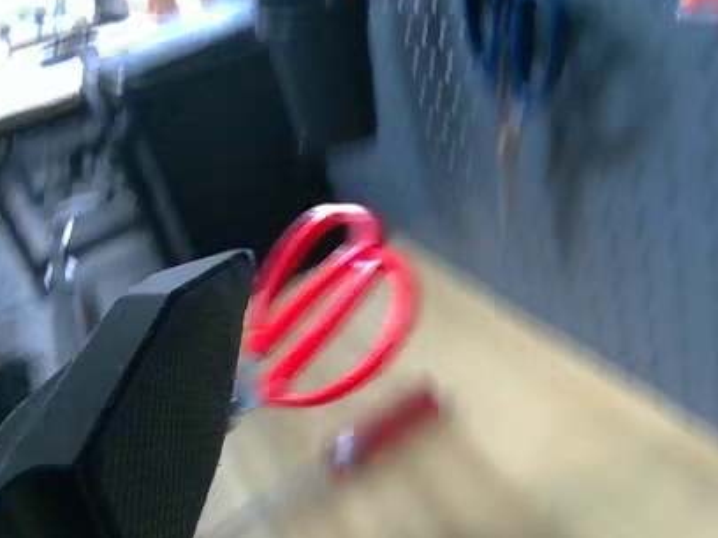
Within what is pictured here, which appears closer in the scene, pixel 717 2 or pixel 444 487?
pixel 717 2

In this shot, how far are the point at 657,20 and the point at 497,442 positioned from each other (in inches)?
10.15

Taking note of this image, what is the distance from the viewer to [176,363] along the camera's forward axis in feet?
0.266

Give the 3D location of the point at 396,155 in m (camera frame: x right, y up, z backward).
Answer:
(0.033, 0.097, -0.591)

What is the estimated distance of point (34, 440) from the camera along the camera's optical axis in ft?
0.217

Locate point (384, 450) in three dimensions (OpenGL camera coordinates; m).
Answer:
(0.017, -0.113, -0.444)

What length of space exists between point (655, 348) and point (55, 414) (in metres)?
0.371

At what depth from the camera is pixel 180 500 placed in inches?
3.21

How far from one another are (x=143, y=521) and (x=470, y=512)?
33.9cm

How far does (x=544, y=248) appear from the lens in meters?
0.443

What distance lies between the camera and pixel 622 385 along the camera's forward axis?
423 millimetres

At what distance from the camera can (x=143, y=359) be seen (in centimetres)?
7.4

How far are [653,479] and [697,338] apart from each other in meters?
0.080

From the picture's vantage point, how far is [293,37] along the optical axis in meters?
0.451

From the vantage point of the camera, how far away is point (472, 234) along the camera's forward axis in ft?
1.732

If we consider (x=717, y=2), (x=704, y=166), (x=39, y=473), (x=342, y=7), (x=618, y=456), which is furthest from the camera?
(x=342, y=7)

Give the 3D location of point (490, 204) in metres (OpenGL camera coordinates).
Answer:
(0.093, 0.045, -0.481)

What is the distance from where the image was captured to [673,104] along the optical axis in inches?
11.39

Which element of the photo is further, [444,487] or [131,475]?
[444,487]

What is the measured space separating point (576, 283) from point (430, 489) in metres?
0.152

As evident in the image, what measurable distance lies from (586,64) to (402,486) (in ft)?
0.852

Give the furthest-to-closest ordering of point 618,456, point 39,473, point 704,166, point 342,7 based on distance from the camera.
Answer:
point 342,7 > point 618,456 > point 704,166 > point 39,473
